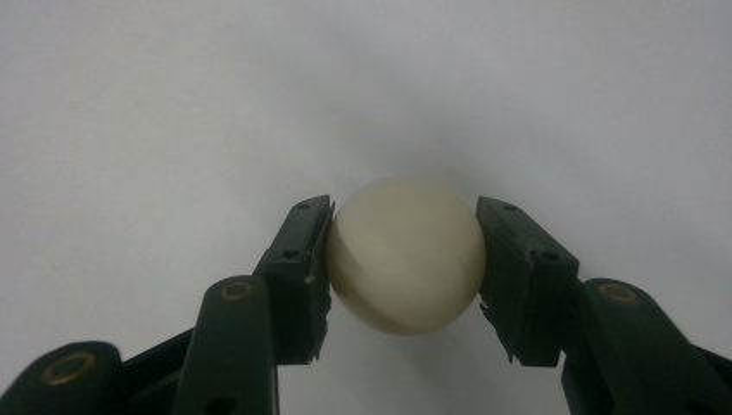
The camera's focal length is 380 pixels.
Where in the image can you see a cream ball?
[406, 255]
